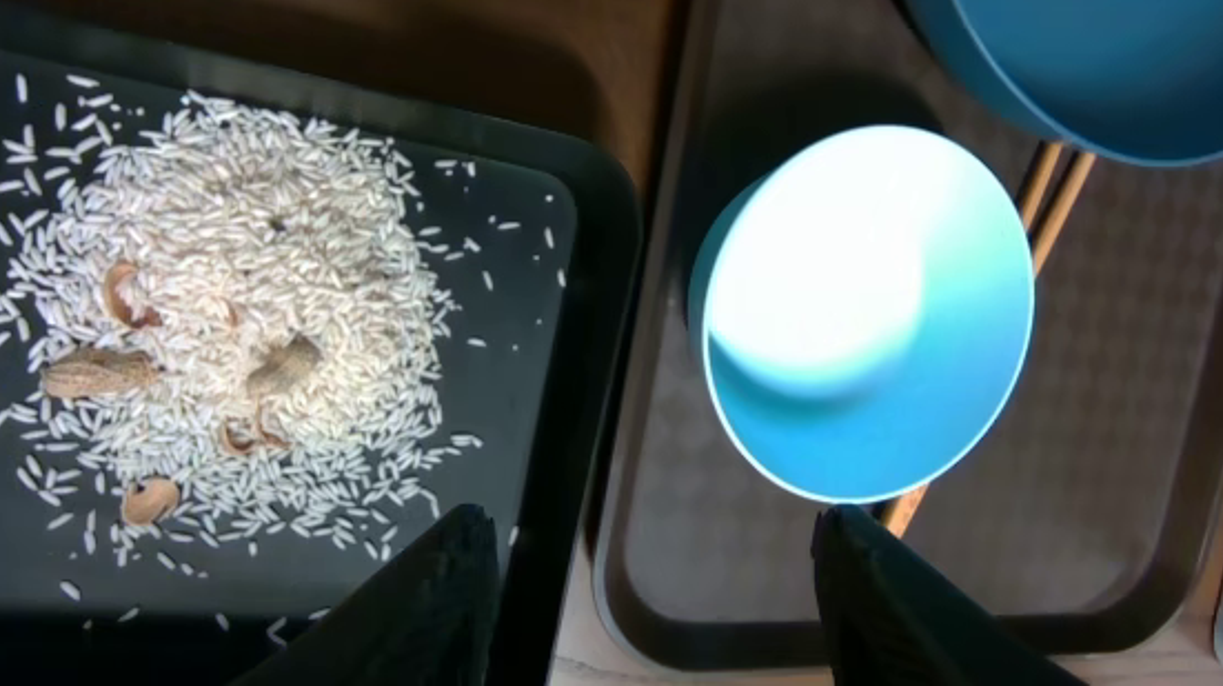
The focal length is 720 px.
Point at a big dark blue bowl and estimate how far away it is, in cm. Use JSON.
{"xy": [1130, 9], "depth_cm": 27.8}
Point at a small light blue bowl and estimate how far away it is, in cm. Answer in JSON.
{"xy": [860, 422], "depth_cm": 26.2}
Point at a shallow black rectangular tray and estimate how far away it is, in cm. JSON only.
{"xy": [7, 622], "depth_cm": 20.4}
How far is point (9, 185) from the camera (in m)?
0.189
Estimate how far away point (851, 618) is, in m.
0.080
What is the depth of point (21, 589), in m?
0.204
